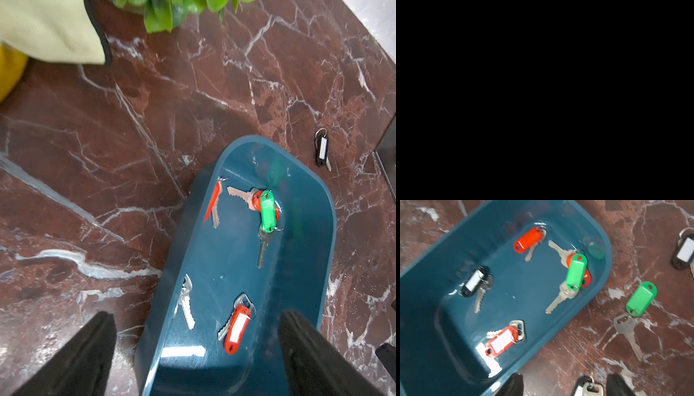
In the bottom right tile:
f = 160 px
<question>State whether the storage box seen at 415,333 appears left or right of the gripper.</question>
<answer>Left.</answer>
<question>Does the TCP fall short of the storage box seen at 415,333 after 5.2 inches along its heading? Write 1 for yes and 0 for no.</question>
<answer>0</answer>
